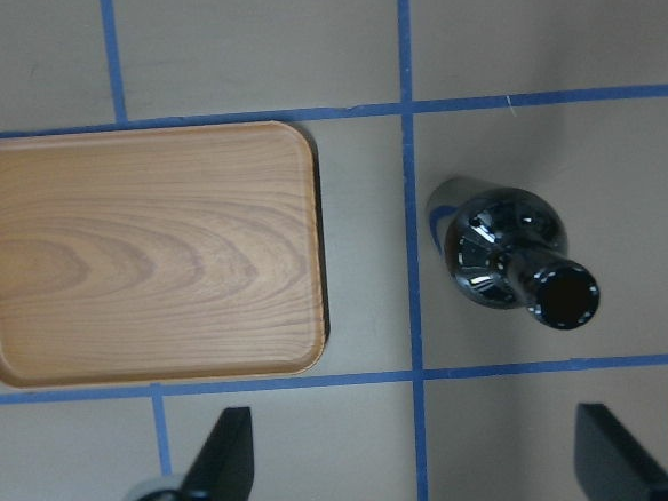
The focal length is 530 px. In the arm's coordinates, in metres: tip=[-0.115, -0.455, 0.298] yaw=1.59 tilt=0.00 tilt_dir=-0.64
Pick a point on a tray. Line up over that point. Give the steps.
Tray: at (161, 248)
Going straight down, the gripper lands at: (386, 252)
Offset right in the image: about -0.199 m
Offset up in the image: about 0.008 m
Image right, in the arm's axes = (cos(yaw), sin(yaw)) = (cos(1.59), sin(1.59)) = (-0.019, 1.000)
Image up, in the arm's axes = (-sin(yaw), cos(yaw)) = (-1.000, -0.019)
Move = offset right * image right + offset up * image up = -0.199 * (-0.019, 1.000) + 0.008 * (-1.000, -0.019) = (-0.004, -0.199) m
Goal = tip + move = (-0.115, -0.455) + (-0.004, -0.199) = (-0.119, -0.654) m
Length of the move = sqrt((-0.004)^2 + (-0.199)^2) = 0.199 m
Lined up to begin with (within 0.02 m)? 0.199 >= 0.02, so no
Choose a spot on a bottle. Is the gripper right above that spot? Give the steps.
Bottle: at (499, 237)
Going straight down, the gripper lands at: (386, 252)
Offset right in the image: about 0.058 m
Offset up in the image: about 0.037 m
Image right, in the arm's axes = (cos(yaw), sin(yaw)) = (cos(1.59), sin(1.59)) = (-0.019, 1.000)
Image up, in the arm's axes = (-sin(yaw), cos(yaw)) = (-1.000, -0.019)
Move = offset right * image right + offset up * image up = 0.058 * (-0.019, 1.000) + 0.037 * (-1.000, -0.019) = (-0.038, 0.057) m
Goal = tip + move = (-0.115, -0.455) + (-0.038, 0.057) = (-0.153, -0.398) m
Length of the move = sqrt((-0.038)^2 + 0.057^2) = 0.069 m
Lined up (within 0.02 m)? 0.069 >= 0.02, so no
